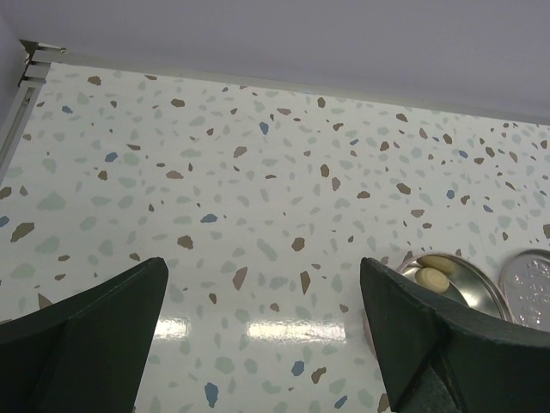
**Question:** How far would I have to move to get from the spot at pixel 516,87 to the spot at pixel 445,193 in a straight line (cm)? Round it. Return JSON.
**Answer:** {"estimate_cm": 23}

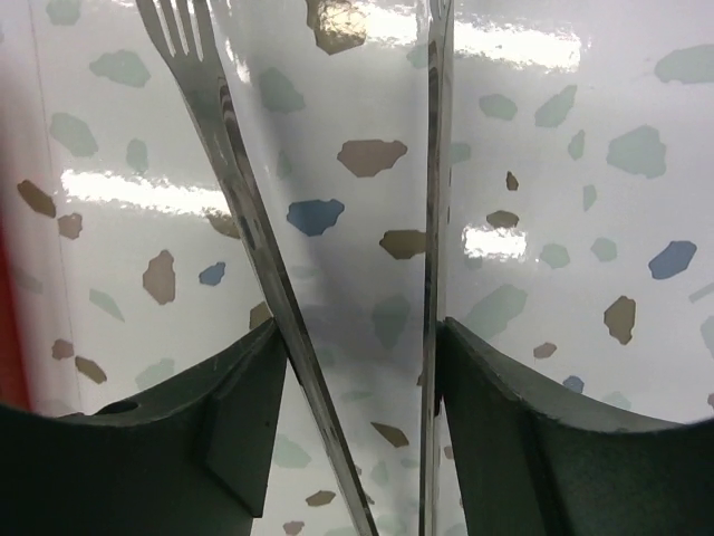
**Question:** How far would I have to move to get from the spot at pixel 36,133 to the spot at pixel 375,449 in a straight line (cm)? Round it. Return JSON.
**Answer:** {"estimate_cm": 16}

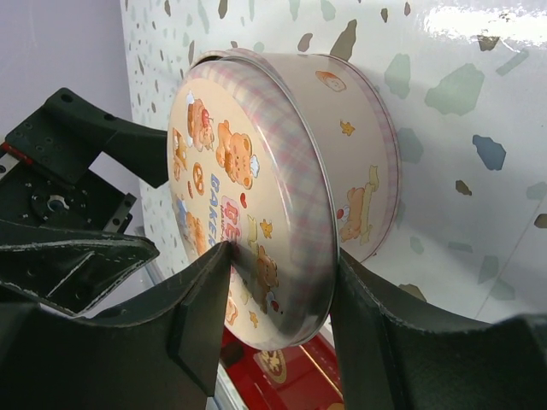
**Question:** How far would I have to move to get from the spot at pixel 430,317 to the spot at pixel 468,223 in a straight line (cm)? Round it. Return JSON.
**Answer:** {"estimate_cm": 9}

